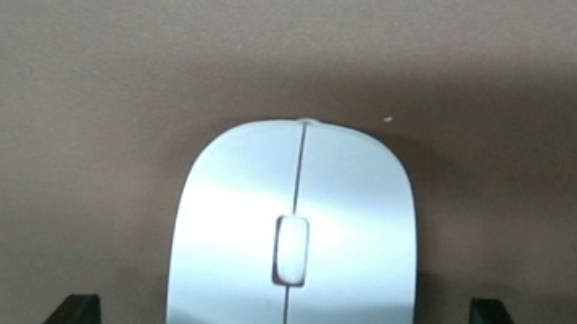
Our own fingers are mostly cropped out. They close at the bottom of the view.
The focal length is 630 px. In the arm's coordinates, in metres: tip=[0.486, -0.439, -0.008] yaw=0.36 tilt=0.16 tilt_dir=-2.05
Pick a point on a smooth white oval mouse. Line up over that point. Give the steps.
Smooth white oval mouse: pixel (294, 287)
Going straight down, the gripper lands at: (286, 312)
Error right in the image ≈ 0.005 m
Error up in the image ≈ 0.017 m
Image right, in the arm's axes = (cos(yaw), sin(yaw)) = (cos(0.36), sin(0.36)) = (0.936, 0.352)
Image up, in the arm's axes = (-sin(yaw), cos(yaw)) = (-0.352, 0.936)
Move = error right × image right + error up × image up = 0.005 × (0.936, 0.352) + 0.017 × (-0.352, 0.936) = (-0.001, 0.018) m
New position = tip + move = (0.486, -0.439) + (-0.001, 0.018) = (0.485, -0.421) m
Length of the move = √((-0.001)² + 0.018²) = 0.018 m
Already lined up (within 0.02 m)? 0.018 < 0.02, so yes
